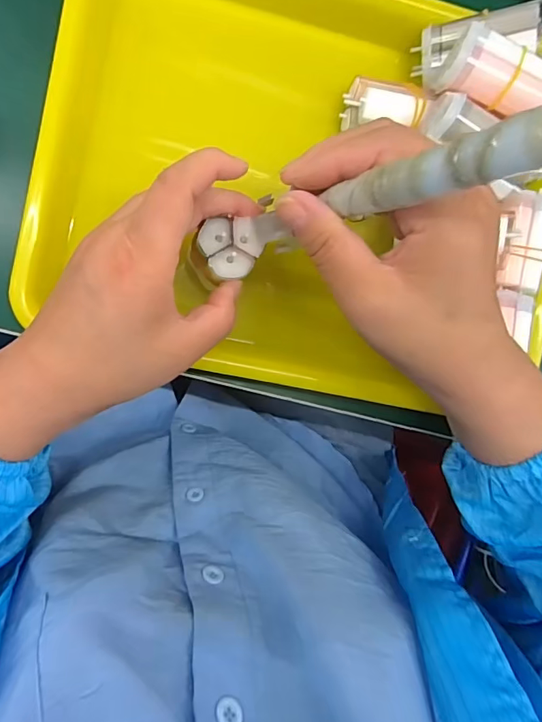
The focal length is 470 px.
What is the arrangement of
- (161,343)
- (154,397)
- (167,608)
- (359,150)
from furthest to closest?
(154,397), (167,608), (161,343), (359,150)

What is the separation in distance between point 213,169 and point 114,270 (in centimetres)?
6.3

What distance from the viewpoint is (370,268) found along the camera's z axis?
0.198 metres

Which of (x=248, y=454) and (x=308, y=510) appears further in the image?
(x=248, y=454)

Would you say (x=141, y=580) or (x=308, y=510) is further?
(x=308, y=510)

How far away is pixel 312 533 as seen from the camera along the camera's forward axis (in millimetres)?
300

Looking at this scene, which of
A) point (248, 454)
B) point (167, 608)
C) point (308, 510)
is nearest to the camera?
point (167, 608)

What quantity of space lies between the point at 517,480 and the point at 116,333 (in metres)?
0.213

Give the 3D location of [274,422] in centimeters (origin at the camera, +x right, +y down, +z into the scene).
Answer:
(0.0, 6.0, 46.7)

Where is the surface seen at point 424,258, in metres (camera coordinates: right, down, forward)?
(0.058, -0.041, 0.187)

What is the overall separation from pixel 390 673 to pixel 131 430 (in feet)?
0.962

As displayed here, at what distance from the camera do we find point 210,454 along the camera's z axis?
37.4 cm

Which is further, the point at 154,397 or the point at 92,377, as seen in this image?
the point at 154,397

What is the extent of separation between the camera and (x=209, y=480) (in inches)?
13.78

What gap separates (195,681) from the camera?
0.215 metres

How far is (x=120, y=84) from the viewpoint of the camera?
0.930 feet

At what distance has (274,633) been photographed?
0.247 meters

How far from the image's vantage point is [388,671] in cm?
21.8

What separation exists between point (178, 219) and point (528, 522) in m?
0.234

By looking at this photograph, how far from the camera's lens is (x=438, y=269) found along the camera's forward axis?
186 mm

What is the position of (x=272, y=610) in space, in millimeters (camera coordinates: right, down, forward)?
(-1, 134, 259)

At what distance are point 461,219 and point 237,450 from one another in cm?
25.2
